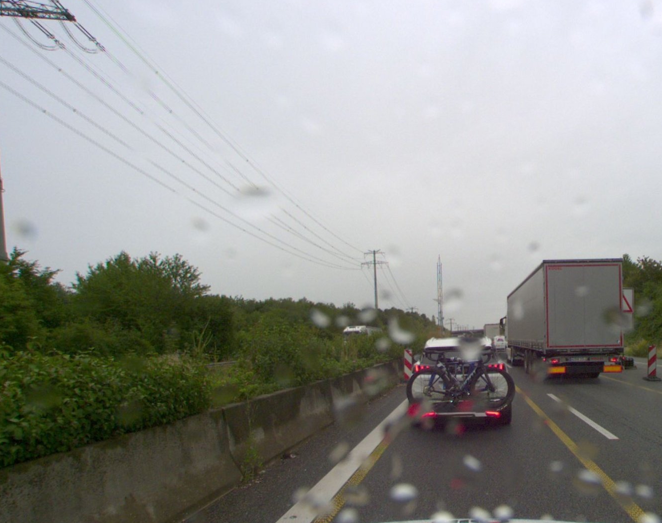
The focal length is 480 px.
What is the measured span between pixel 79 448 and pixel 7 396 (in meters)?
0.69

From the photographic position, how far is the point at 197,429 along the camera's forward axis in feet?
16.9

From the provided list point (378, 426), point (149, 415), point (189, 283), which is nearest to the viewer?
point (149, 415)

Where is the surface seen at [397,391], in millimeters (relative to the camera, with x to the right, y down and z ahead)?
(1970, 3756, 13900)

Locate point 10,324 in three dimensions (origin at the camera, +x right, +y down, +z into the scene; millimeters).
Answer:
(-15255, 3443, 29286)

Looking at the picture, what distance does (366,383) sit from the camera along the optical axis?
12.4 m

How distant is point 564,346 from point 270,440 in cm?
1058

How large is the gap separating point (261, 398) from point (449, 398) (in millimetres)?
2624

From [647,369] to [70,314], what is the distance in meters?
41.6

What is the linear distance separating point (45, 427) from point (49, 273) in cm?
4228

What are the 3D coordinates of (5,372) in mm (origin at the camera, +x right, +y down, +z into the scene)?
(-2066, 773, 3857)

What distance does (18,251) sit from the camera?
42281 millimetres

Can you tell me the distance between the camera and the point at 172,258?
44713 mm

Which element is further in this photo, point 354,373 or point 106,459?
point 354,373

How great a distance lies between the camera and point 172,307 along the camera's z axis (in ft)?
147

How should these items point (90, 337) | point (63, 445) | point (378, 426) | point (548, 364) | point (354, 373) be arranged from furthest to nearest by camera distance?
point (90, 337) > point (548, 364) > point (354, 373) > point (378, 426) > point (63, 445)

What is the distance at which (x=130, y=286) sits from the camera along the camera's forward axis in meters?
43.0

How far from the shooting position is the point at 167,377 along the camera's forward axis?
4816 millimetres

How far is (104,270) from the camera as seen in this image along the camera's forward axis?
157 ft

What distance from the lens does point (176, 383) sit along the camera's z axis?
5014 mm

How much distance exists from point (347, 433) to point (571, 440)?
11.7 ft

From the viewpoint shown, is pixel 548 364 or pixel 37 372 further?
pixel 548 364
